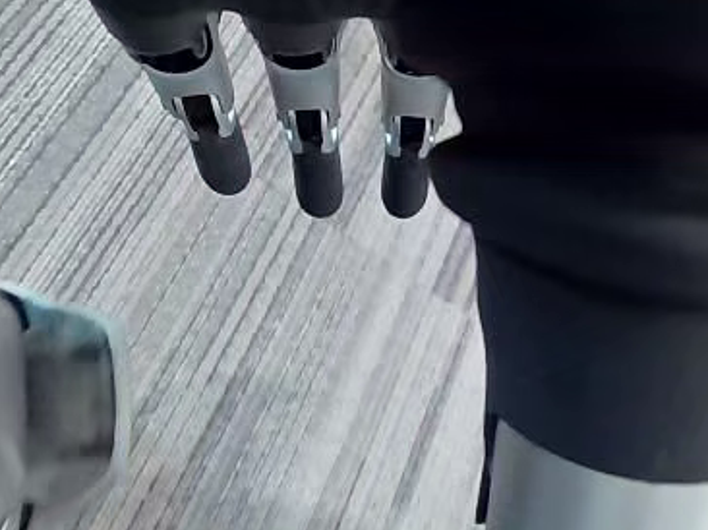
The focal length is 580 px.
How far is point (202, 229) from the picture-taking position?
433 mm

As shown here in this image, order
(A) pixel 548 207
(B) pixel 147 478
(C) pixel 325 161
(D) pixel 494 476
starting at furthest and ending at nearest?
1. (B) pixel 147 478
2. (C) pixel 325 161
3. (D) pixel 494 476
4. (A) pixel 548 207

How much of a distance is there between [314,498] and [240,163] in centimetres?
30.5

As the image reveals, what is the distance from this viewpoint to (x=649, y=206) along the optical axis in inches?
2.28

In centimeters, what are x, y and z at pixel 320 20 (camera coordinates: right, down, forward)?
(-0.4, -3.3, 8.4)

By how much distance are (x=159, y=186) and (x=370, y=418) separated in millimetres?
223

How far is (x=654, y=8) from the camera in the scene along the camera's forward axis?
51 mm

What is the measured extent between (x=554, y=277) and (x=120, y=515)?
1.245ft

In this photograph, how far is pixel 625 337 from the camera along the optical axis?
0.212ft

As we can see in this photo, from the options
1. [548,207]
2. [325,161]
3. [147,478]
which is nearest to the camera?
[548,207]

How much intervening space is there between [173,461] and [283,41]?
13.29 inches

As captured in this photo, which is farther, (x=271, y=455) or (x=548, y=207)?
(x=271, y=455)

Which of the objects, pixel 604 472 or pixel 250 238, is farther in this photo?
pixel 250 238

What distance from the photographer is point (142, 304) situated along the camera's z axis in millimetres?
407

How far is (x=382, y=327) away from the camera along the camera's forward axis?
1.521ft

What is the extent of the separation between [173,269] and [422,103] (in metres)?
0.321

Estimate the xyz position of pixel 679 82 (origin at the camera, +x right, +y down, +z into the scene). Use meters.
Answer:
(0.031, -0.017, 0.052)

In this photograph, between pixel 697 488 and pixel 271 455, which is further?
pixel 271 455

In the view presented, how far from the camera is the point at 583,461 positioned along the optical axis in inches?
2.73

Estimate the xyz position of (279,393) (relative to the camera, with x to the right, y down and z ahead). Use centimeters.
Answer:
(-5.2, 9.2, 42.4)

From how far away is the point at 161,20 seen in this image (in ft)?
0.315

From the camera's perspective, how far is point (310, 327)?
0.443 meters

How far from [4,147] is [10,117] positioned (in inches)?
0.82
